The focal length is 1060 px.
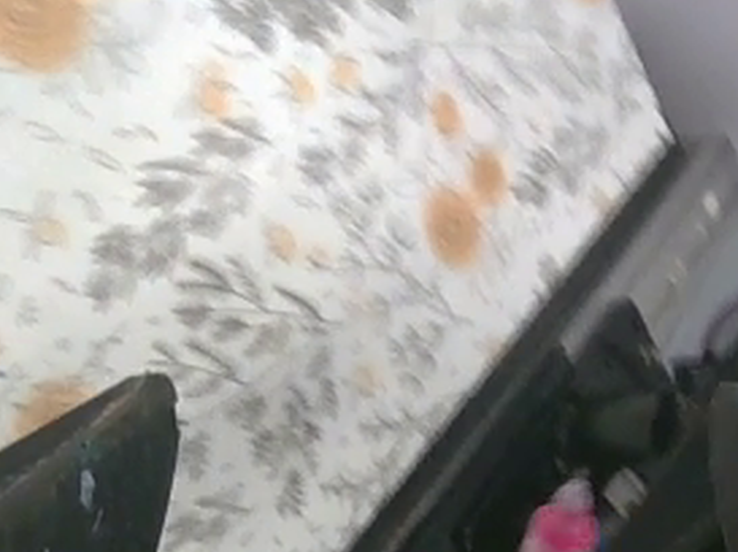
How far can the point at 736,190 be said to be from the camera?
72.2cm

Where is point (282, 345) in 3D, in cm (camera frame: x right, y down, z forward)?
(-3.3, 2.7, 41.9)

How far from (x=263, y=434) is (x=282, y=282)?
0.197 feet

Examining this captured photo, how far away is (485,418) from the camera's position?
49.5cm

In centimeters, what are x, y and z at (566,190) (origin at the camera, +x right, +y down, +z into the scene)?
(10.9, -4.7, 57.6)

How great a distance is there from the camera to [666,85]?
70.9cm

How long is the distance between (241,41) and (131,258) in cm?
10.6

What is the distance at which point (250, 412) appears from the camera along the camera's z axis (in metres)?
0.40

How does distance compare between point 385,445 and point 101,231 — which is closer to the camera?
point 101,231

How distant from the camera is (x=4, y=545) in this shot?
3.83 inches

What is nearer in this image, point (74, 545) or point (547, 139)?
point (74, 545)

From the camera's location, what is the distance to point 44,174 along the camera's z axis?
1.175 ft

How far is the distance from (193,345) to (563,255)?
0.24 meters

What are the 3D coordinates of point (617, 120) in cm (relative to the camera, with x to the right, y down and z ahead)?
(14.9, -9.3, 62.7)

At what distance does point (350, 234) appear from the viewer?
45.4cm

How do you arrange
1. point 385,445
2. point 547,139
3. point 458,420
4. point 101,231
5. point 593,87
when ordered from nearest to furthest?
point 101,231
point 385,445
point 458,420
point 547,139
point 593,87

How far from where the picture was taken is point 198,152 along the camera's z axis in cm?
40.3

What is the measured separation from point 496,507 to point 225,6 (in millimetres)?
250

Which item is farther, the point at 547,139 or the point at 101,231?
the point at 547,139

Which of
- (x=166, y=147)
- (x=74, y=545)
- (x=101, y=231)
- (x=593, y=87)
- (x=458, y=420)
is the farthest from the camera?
(x=593, y=87)

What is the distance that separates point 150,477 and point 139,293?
24.2 cm

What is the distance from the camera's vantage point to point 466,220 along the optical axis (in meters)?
0.51

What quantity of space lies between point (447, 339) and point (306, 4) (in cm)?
16.1
